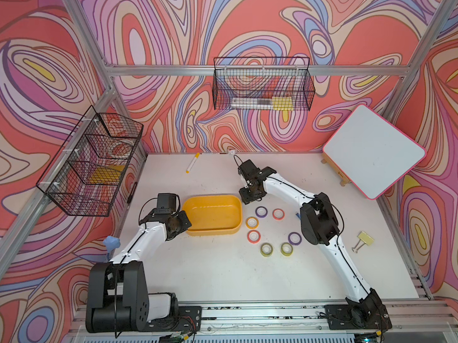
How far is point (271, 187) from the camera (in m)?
0.744
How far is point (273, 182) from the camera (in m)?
0.744
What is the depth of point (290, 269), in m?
0.854
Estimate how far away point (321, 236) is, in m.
0.641
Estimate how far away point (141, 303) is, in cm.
43.8
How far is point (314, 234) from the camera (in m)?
0.632
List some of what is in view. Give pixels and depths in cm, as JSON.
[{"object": "orange tape roll", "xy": [252, 222], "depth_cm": 97.2}, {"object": "yellow item in left basket", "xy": [107, 174], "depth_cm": 72.5}, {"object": "blue cloth", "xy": [111, 243], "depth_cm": 67.0}]
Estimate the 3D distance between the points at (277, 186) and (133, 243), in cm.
42.9
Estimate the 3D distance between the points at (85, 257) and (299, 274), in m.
0.761
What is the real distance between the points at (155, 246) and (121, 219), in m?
0.573
